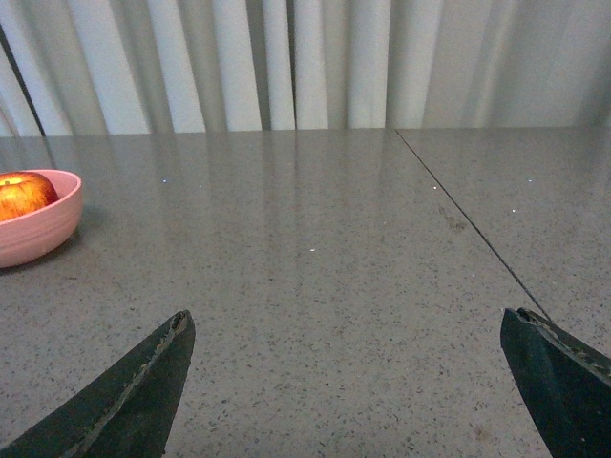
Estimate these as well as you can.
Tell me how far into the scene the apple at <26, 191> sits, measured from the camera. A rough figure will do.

34 cm

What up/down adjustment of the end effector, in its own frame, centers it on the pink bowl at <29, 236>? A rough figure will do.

down by 9 cm

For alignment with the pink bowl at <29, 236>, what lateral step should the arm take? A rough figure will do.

left by 24 cm

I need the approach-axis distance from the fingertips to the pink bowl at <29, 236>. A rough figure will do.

19 cm

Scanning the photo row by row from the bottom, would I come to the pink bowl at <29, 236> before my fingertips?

no

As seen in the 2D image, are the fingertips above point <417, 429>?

yes

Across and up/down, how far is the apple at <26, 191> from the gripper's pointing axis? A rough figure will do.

left by 27 cm, down by 7 cm

